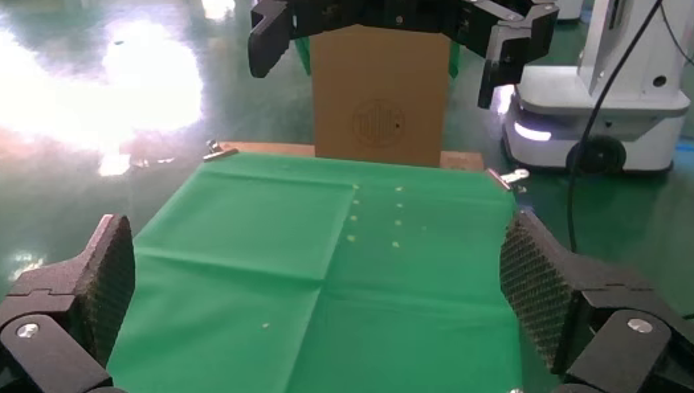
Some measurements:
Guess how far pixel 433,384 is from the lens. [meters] 0.694
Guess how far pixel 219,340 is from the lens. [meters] 0.717
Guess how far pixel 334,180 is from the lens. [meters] 1.061
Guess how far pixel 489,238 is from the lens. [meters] 0.947
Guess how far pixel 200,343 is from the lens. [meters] 0.708
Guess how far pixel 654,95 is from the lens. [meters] 2.073
